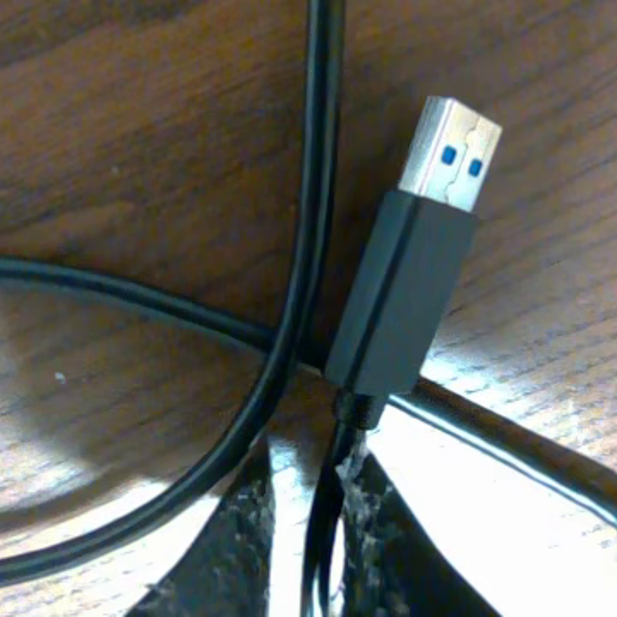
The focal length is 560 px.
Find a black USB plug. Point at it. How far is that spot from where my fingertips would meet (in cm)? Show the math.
Where the fingertips would meet: at (295, 510), depth ≈ 9.5 cm
Black USB plug: at (422, 237), depth ≈ 7.5 cm
Forward = object depth - fingertip depth = 7.5 - 9.5 = -2.0 cm
Right of the fingertips ≈ 1.7 cm
Down from the fingertips ≈ -4.4 cm
Distance = sqrt(forward^2 + right^2 + down^2) = sqrt((-2.0)^2 + 1.7^2 + (-4.4)^2) = 5.1 cm
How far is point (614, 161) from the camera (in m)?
0.080
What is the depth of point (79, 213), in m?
0.081
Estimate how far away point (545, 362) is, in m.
0.091
